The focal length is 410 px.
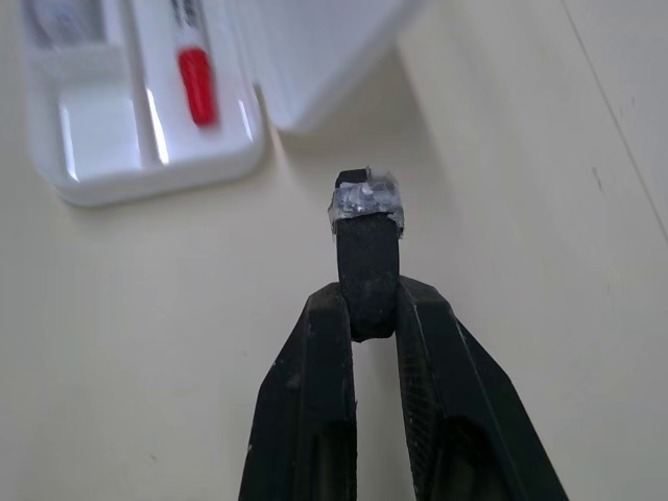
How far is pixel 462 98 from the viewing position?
0.203m

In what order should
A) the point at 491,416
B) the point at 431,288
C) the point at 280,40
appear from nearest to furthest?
the point at 491,416
the point at 431,288
the point at 280,40

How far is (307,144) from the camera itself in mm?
185

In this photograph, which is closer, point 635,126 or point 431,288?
point 431,288

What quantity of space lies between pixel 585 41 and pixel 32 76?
0.280 metres

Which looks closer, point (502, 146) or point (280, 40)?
point (280, 40)

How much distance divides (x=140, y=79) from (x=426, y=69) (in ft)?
0.449

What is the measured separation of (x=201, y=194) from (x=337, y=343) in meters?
0.124

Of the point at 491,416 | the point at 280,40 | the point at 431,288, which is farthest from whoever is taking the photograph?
the point at 280,40

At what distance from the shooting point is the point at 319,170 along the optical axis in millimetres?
183

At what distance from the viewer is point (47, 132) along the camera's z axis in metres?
0.170

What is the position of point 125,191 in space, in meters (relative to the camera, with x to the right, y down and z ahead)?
(-0.082, -0.024, 0.163)

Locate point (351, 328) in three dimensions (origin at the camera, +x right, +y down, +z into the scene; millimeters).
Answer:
(5, 17, 88)

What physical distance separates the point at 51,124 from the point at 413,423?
0.610 feet

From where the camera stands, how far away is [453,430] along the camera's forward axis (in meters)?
0.060

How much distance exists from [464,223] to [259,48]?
0.119 meters

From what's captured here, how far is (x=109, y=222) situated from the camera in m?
0.166

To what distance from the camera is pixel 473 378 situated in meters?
0.064

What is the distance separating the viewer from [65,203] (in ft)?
0.547

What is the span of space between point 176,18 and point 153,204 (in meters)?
0.087

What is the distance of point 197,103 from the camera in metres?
0.172

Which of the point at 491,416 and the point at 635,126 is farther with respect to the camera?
the point at 635,126

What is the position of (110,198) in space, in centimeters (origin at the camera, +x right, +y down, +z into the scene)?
(-8.8, -2.1, 16.3)
